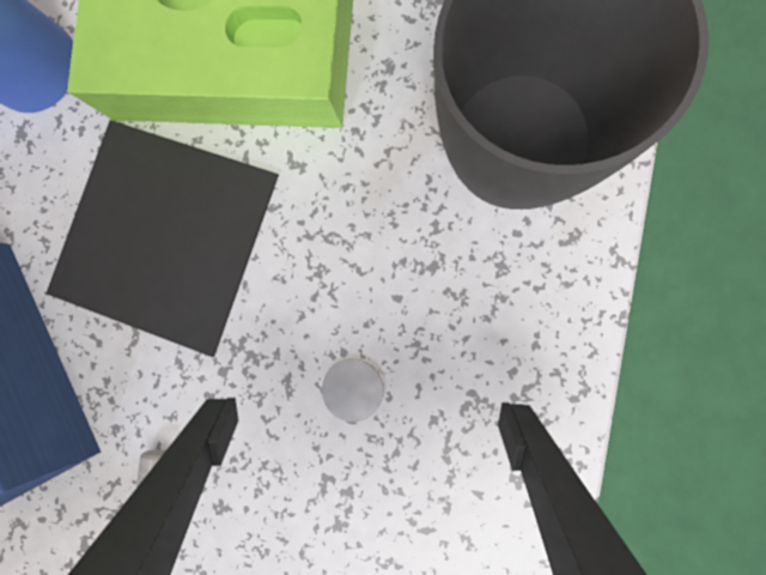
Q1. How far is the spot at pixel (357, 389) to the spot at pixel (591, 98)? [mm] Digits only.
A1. 147

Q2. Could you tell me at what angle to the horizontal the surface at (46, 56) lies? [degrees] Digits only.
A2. 90

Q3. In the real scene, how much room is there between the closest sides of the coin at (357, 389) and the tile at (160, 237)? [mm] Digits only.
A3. 49

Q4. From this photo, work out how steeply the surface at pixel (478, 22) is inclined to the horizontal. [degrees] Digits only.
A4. 87

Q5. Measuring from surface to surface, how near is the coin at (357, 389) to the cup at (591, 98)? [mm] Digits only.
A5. 80

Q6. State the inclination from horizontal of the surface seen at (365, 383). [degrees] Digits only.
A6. 0

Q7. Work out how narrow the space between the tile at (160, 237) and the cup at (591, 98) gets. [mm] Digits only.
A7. 73

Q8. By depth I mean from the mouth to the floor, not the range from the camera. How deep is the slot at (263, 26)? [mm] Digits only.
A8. 8

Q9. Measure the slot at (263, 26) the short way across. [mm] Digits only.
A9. 17

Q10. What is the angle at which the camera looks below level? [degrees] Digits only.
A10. 83

